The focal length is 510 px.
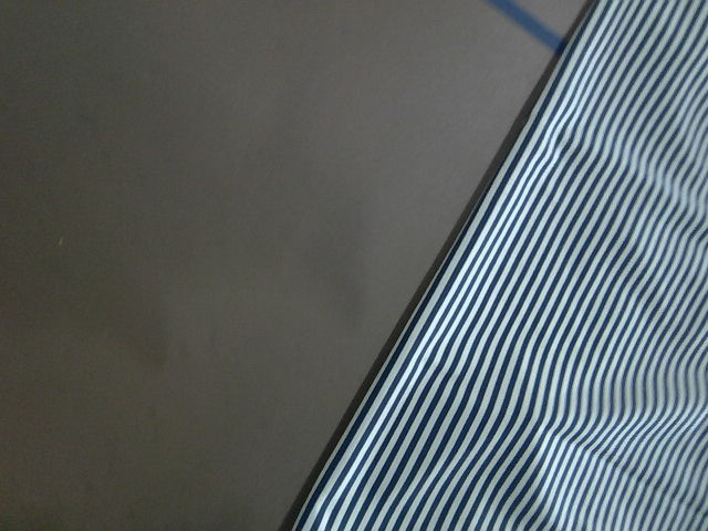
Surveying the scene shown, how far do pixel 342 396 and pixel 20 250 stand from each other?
16.2cm

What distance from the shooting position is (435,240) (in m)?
0.28

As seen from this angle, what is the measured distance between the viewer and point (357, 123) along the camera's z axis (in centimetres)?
26.9

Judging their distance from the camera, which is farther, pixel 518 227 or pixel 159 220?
pixel 518 227

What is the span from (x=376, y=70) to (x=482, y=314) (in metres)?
0.14

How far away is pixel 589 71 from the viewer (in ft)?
1.00

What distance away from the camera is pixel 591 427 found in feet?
1.00

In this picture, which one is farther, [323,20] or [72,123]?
[323,20]

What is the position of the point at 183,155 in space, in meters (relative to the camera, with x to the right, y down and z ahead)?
(-0.081, -0.053, 0.243)

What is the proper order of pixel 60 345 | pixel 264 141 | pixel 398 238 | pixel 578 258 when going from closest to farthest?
1. pixel 60 345
2. pixel 264 141
3. pixel 398 238
4. pixel 578 258

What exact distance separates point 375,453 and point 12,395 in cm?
17.0

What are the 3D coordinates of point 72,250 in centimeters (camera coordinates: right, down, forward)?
(-12.5, -0.8, 22.8)

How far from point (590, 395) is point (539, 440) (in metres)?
0.04

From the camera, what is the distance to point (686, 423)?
12.84 inches

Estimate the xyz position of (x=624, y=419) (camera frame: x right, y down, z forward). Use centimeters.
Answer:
(16.4, 9.2, 31.2)

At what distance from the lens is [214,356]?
24.6cm

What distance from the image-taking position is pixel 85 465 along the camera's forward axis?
0.750 ft

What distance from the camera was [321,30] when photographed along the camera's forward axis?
0.866ft

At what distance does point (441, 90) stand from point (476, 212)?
0.230ft

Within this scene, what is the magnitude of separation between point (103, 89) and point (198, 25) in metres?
0.05

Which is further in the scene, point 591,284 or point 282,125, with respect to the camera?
point 591,284

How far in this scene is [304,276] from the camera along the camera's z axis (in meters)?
0.26

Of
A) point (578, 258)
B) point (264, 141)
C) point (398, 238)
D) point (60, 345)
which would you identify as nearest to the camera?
point (60, 345)
